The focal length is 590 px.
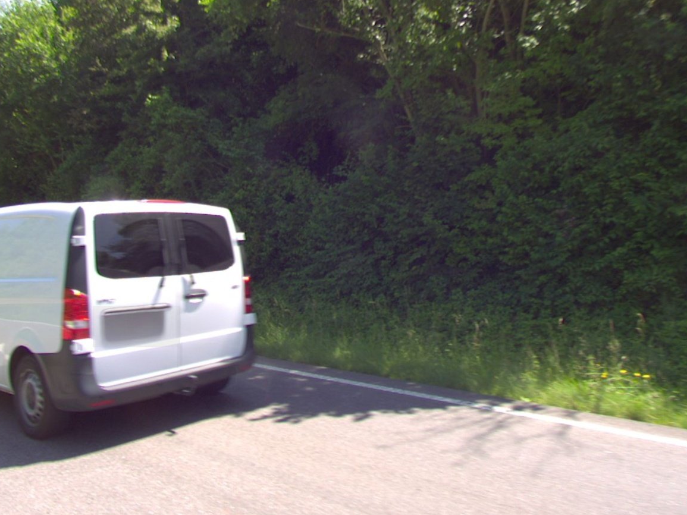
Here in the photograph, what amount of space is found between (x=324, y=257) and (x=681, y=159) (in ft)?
24.2

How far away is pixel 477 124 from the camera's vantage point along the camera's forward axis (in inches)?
415

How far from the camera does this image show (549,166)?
9.29 meters

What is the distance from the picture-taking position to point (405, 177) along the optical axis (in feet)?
38.4

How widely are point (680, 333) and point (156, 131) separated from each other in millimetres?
15316

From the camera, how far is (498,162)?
11.1 meters

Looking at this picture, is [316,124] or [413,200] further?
[316,124]

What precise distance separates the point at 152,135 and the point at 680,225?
49.3ft

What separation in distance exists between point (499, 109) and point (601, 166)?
74.5 inches

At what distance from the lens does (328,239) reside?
3.59 m

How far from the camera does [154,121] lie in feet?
59.4

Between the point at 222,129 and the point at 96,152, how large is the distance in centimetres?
573

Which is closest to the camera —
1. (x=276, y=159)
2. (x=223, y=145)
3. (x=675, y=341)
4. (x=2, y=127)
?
(x=675, y=341)

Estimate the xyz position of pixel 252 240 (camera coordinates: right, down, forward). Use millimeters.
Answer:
(-488, -90, 3151)

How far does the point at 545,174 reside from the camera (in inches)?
377

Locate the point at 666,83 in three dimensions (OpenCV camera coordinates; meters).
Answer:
(4.88, -2.57, 9.15)

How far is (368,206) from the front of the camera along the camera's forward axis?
40.2 ft

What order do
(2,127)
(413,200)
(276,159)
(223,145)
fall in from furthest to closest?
1. (2,127)
2. (276,159)
3. (223,145)
4. (413,200)

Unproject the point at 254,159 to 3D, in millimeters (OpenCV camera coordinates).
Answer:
(-2326, -2472, 15194)

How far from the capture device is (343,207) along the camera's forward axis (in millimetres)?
11806

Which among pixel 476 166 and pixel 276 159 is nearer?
pixel 476 166

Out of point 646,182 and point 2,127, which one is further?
point 2,127

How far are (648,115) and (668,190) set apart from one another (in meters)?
1.36
